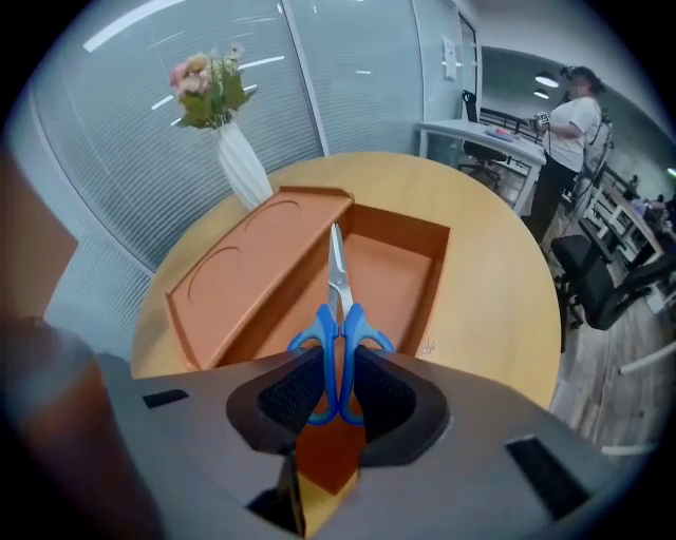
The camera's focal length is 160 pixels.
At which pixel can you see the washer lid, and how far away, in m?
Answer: not found
